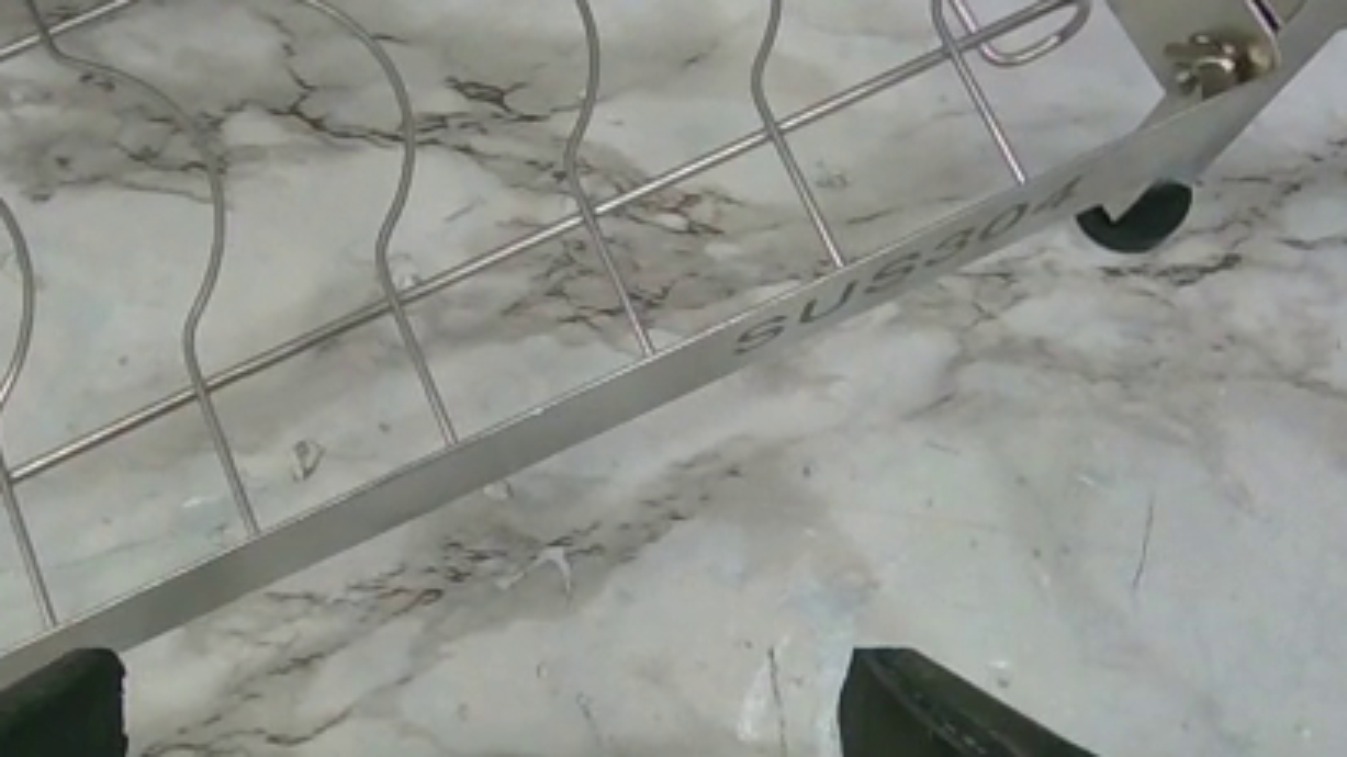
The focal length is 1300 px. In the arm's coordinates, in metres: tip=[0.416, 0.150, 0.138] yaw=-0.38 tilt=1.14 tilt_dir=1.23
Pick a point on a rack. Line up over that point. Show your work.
Rack: pixel (261, 390)
Where the gripper would land: (540, 750)
Error right in the image ≈ -0.060 m
Error up in the image ≈ 0.077 m
Image right, in the arm's axes = (cos(yaw), sin(yaw)) = (cos(-0.38), sin(-0.38)) = (0.929, -0.371)
Image up, in the arm's axes = (-sin(yaw), cos(yaw)) = (0.371, 0.929)
Move = error right * image right + error up * image up = -0.060 * (0.929, -0.371) + 0.077 * (0.371, 0.929) = (-0.027, 0.094) m
Goal = tip + move = (0.416, 0.150) + (-0.027, 0.094) = (0.389, 0.244) m
Length of the move = sqrt((-0.027)^2 + 0.094^2) = 0.098 m
Lined up before the move (within 0.02 m)? 0.098 >= 0.02, so no
